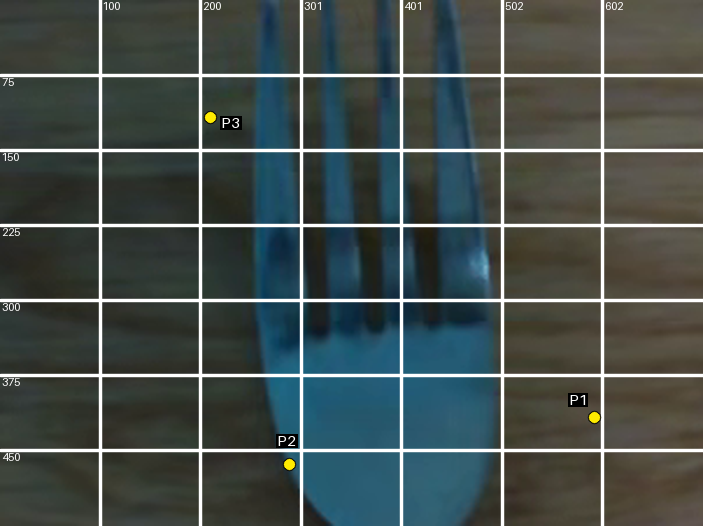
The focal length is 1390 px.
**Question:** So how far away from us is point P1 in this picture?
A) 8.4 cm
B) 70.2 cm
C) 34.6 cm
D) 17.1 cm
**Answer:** D

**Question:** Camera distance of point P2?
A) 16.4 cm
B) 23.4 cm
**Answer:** A

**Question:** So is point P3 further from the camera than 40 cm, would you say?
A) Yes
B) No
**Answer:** B

